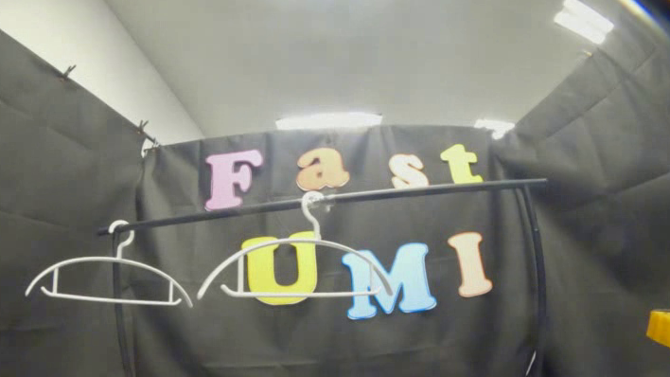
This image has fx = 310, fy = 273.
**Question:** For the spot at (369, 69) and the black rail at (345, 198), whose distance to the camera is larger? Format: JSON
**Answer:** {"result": "spot at (369, 69)"}

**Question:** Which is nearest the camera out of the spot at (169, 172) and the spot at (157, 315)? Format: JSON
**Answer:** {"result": "spot at (157, 315)"}

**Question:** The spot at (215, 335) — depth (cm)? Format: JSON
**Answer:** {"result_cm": 91.7}

